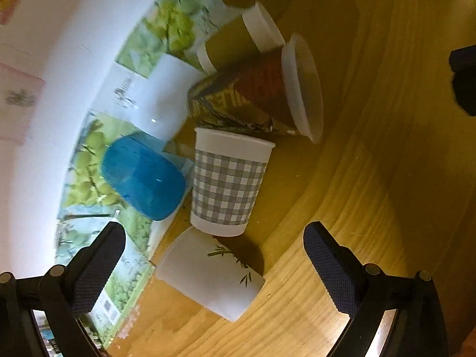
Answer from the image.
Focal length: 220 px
**Question:** I need the grey checked cup @ (228,183) at the blue plastic cup @ (144,176). Do I move it left or right in the picture?
**Answer:** left

**Question:** Hey, can you tell me if the grey checked cup @ (228,183) is wider than 3.3 cm?
**Answer:** yes

**Question:** in this photo, which way does the white cup @ (155,101) have to slide to end up at the grey checked cup @ (228,183): right or left?
**Answer:** right

**Question:** In the image, should the white cup @ (155,101) move up or down to reach the blue plastic cup @ (144,176)?
**Answer:** down

**Question:** Does the white cup @ (155,101) have to move farther from or closer to the camera to get to the grey checked cup @ (228,183)?
**Answer:** closer

